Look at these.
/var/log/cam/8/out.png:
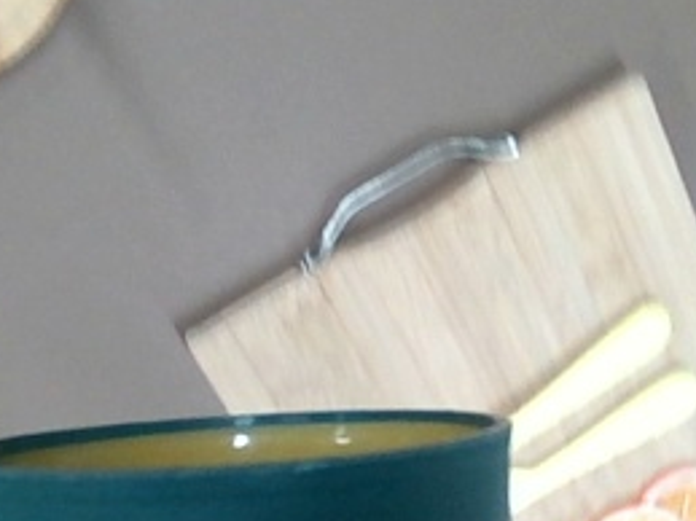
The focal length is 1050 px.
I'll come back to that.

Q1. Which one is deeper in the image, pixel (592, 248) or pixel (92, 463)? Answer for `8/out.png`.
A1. Pixel (592, 248)

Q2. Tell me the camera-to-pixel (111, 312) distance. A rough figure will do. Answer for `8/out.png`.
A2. 47 cm

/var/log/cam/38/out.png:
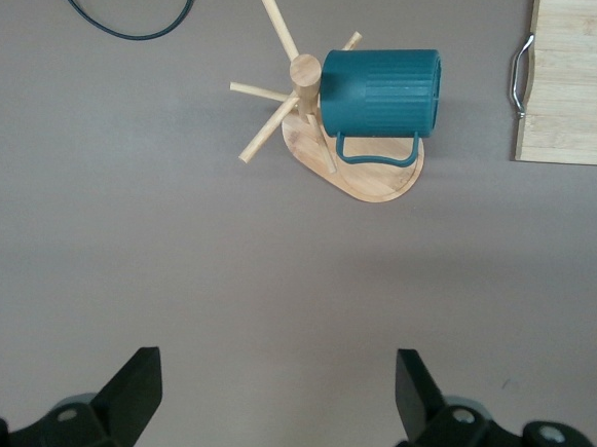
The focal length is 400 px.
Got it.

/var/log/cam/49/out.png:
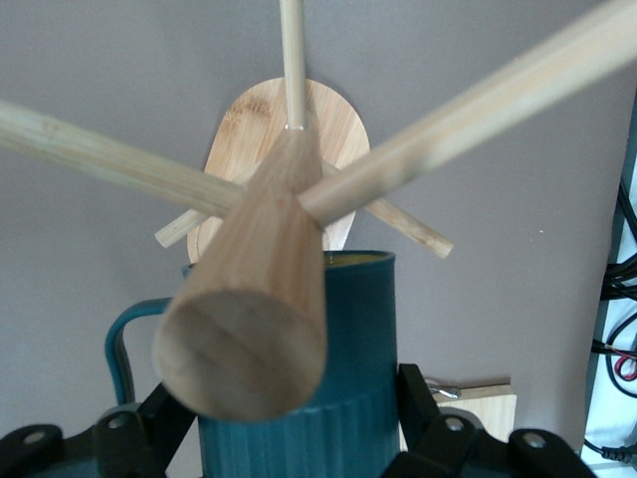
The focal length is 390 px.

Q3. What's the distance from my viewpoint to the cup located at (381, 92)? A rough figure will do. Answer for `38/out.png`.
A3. 34 cm

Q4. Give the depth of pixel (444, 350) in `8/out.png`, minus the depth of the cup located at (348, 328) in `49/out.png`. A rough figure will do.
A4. 38 cm

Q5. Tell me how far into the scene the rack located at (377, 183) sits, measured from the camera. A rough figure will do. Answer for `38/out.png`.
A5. 59 cm

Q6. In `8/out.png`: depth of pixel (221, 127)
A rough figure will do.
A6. 46 cm

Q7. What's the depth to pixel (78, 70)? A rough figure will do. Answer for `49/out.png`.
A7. 30 cm

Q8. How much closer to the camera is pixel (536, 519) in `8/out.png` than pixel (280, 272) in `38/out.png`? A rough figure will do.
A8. 10 cm

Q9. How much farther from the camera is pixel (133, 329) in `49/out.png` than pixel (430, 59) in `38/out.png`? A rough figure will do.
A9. 7 cm

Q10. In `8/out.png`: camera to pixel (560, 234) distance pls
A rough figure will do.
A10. 49 cm

